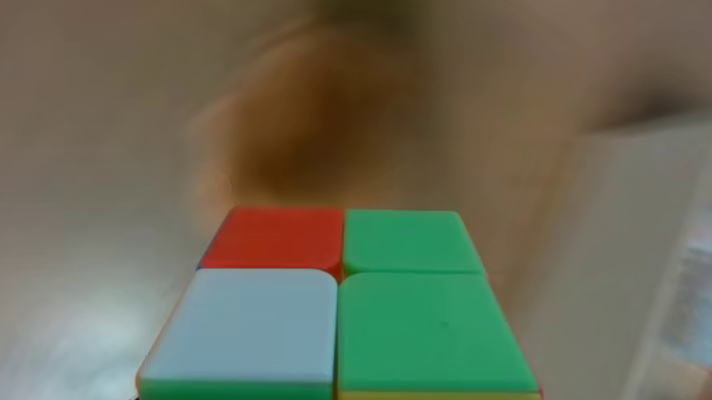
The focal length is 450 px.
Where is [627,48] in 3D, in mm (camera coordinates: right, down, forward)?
(206, -115, 352)

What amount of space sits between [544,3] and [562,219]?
0.156 metres

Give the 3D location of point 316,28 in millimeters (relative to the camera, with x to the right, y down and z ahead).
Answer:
(-25, -106, 279)

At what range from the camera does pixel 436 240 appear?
0.084m

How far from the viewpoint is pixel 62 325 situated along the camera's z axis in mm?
225

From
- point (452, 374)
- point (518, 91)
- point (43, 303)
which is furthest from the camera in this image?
point (518, 91)

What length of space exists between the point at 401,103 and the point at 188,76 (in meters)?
0.132

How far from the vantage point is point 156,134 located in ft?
0.809

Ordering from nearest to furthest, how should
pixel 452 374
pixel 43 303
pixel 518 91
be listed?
pixel 452 374
pixel 43 303
pixel 518 91

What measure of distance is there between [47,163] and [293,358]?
9.30 inches

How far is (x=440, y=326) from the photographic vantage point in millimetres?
63

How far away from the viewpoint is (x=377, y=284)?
2.83 inches

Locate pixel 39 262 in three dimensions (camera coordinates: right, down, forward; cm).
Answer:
(-16.9, 3.3, 22.4)

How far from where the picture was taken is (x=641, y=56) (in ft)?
1.166

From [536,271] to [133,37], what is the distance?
293mm

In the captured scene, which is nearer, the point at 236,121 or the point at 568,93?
the point at 236,121

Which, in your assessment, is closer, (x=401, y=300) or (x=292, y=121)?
(x=401, y=300)

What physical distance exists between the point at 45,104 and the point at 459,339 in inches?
10.15

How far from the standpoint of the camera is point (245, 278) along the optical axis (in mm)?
72

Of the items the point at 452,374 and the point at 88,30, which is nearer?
the point at 452,374

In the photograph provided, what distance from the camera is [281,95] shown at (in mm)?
269

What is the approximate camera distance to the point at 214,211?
25.3cm

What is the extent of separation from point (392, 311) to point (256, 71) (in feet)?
0.755
